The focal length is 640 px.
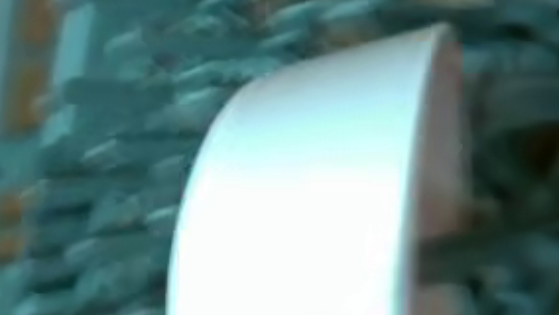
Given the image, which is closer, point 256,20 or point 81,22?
point 256,20

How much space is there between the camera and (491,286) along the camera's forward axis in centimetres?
23.6

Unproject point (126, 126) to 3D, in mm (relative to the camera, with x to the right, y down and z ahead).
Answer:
(-95, -18, 405)

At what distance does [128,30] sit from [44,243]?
164 millimetres

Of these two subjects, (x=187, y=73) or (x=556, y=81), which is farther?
(x=187, y=73)

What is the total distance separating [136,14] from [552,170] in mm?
215

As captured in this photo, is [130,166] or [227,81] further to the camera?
[130,166]

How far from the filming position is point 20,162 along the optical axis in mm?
405

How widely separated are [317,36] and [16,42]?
0.18 m

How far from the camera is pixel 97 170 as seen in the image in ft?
1.41

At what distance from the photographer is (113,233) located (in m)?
0.45

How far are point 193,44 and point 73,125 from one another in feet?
0.41

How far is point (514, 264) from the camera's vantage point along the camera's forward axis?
0.752 feet

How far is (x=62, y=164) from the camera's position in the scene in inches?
16.44

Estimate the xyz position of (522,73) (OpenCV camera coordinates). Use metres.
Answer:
(0.086, -0.029, 0.225)

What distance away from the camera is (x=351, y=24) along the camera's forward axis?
279 mm

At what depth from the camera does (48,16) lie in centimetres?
37.1
